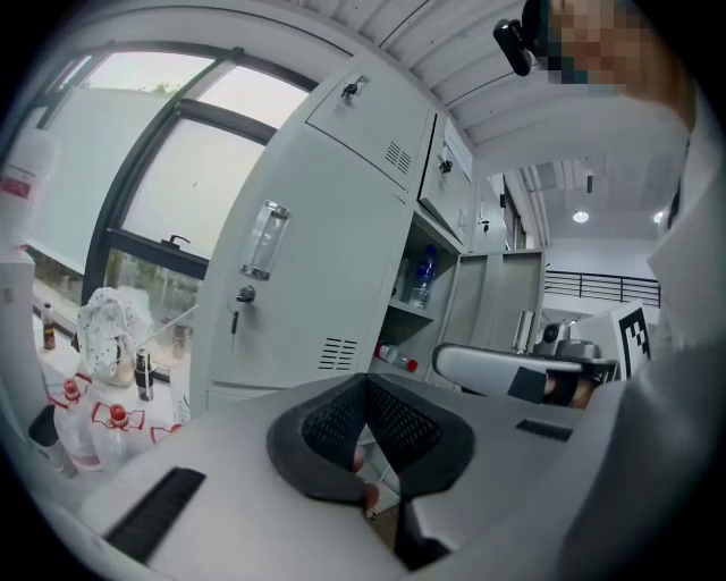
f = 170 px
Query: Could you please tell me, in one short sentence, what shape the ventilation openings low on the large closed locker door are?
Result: They are narrow, elongated slots.
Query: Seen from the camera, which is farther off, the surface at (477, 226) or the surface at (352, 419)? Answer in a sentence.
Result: The surface at (477, 226) is further away.
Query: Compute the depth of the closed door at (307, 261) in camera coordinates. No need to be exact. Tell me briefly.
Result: 25 cm, roughly.
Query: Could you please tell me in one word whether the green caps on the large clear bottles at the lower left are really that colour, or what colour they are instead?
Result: Red
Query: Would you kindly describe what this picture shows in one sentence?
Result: A wide-angle view past a gripper with dark textured jaws shows pale metal lockers, one of them open with bottles inside, beside a large window with more bottles and a white bag near it.
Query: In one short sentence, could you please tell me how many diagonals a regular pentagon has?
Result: A regular pentagon has five diagonals.
